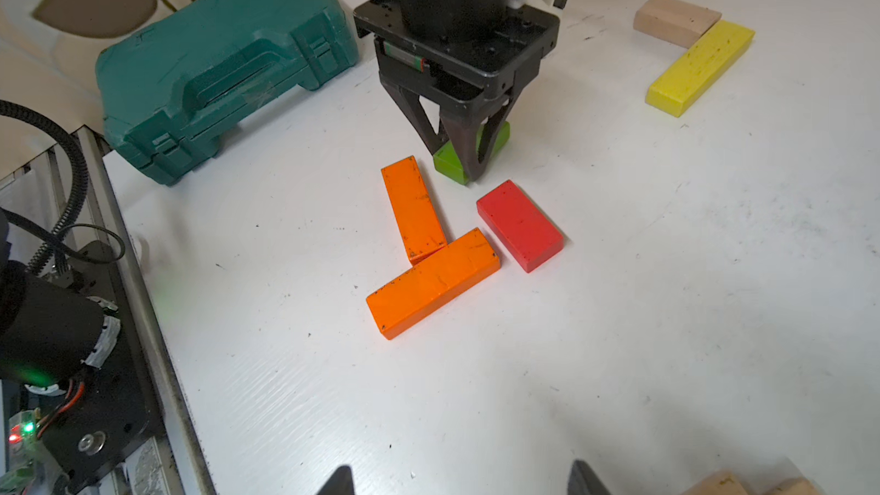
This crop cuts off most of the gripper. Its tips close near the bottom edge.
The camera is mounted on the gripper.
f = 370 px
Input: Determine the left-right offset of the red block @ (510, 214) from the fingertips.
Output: Best guess: 4 cm right.
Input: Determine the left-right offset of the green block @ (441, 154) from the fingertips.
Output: Best guess: 1 cm left.
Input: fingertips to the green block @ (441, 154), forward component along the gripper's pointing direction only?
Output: The green block @ (441, 154) is 23 cm ahead.
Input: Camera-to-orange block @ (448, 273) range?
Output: Roughly 24 cm.
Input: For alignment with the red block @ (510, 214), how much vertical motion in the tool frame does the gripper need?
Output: Roughly 1 cm up.
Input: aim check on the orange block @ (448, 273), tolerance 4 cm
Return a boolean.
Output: True
